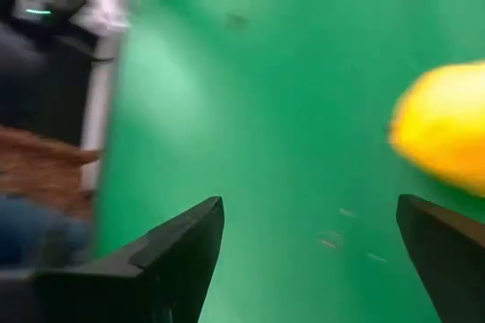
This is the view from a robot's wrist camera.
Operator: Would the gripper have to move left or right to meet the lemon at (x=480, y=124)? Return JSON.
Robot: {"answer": "right"}
